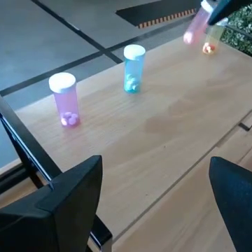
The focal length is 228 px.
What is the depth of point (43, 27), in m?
2.44
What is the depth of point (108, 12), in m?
2.83
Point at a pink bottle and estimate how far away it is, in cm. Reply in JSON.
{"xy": [65, 98], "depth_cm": 23.8}
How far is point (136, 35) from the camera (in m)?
2.52
